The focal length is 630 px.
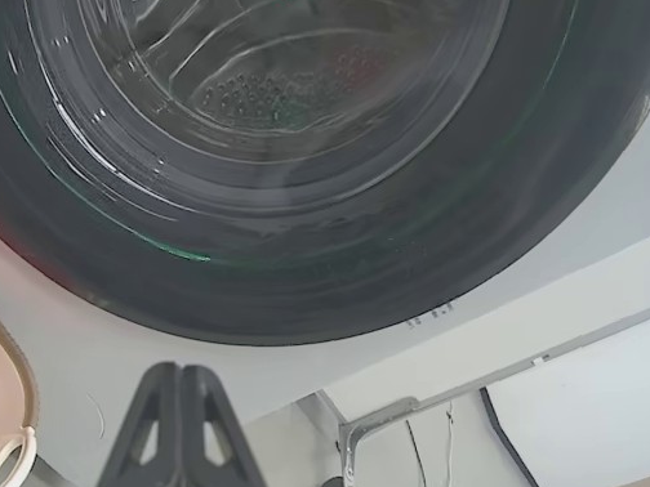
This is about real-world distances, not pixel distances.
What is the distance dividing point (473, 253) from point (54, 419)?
400 mm

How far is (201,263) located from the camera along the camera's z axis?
0.45 m

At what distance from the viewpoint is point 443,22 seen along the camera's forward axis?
42.8cm

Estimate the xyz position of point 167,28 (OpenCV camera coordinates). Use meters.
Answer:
(-0.107, -0.147, 0.437)

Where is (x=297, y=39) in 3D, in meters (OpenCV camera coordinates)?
(-0.020, -0.135, 0.444)

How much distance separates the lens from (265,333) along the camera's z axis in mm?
450

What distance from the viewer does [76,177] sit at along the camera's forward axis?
0.41 m

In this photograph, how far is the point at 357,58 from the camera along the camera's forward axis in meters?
0.44

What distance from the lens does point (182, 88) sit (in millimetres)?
447

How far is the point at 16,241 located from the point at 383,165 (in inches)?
10.30

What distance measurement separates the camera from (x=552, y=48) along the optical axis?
417 mm

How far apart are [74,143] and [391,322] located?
244 mm

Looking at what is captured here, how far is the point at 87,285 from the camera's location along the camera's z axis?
44.3 cm

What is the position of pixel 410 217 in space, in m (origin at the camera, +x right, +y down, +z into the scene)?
(0.055, -0.016, 0.452)

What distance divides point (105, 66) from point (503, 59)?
252 mm

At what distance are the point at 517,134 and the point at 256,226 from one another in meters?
0.17

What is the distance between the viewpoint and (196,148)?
0.45 m

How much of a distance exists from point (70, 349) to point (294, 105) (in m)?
0.28
